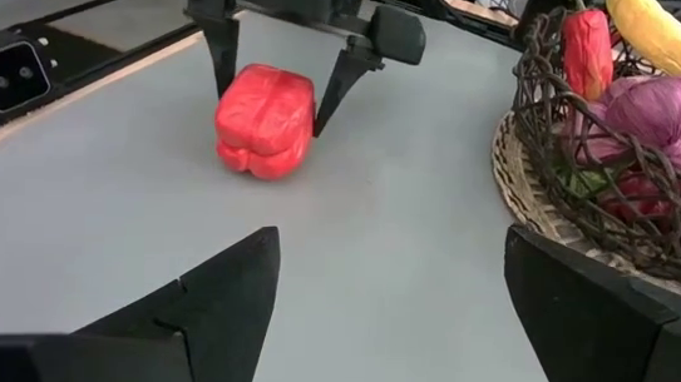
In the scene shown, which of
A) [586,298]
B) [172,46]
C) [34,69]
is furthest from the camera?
[172,46]

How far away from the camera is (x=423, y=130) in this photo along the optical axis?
15.13 inches

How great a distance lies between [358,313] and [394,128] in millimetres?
194

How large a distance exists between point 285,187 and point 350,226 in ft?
0.19

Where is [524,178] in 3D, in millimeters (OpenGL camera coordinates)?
(159, 11, -345)

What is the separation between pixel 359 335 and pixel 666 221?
0.19m

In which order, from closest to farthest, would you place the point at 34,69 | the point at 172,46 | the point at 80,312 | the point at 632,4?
the point at 80,312
the point at 34,69
the point at 632,4
the point at 172,46

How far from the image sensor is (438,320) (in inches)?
9.62

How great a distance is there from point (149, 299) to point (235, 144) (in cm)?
21.8

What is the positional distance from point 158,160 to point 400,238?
18.5 cm

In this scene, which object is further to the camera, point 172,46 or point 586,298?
point 172,46

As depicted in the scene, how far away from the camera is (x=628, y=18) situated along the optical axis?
1.147ft

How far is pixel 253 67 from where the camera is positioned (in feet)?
0.94

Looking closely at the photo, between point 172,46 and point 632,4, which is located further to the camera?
point 172,46

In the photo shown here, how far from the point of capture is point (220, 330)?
0.07 metres

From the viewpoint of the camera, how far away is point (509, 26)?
567mm

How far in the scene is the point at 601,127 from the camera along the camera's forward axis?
22.6 cm

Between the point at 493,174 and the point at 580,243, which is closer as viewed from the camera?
the point at 580,243

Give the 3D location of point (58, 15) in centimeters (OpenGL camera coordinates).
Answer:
(-147.1, 91.8, -217.5)

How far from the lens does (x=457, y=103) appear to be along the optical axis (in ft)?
1.41

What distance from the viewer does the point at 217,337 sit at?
0.07 meters

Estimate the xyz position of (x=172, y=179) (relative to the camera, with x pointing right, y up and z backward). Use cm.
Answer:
(-11.8, 0.8, -29.6)

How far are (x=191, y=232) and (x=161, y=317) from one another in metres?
0.21
